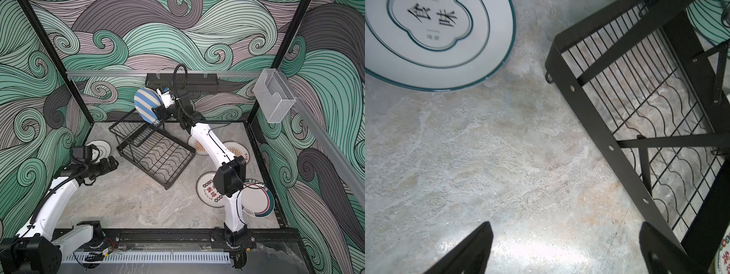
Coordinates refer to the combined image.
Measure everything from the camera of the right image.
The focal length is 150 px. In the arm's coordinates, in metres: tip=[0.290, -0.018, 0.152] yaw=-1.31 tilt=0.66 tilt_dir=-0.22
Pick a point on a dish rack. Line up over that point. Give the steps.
Dish rack: pixel (591, 119)
Where the gripper would land: (531, 187)
Gap right in the picture ~ 0.074 m
Gap up in the picture ~ 0.090 m
Picture right, in the arm's axes = (cos(yaw), sin(yaw)) = (cos(-1.31), sin(-1.31)) = (0.258, -0.966)
Picture up, in the arm's axes = (-sin(yaw), cos(yaw)) = (0.966, 0.258)
Move = gap right * picture right + gap up * picture up = 0.074 * (0.258, -0.966) + 0.090 * (0.966, 0.258) = (0.106, -0.048) m
New position = tip + move = (0.290, -0.018) + (0.106, -0.048) = (0.396, -0.066) m
Distance to move = sqrt(0.106**2 + (-0.048)**2) = 0.116 m
Lined up to begin with (within 0.02 m)? 0.116 >= 0.02, so no
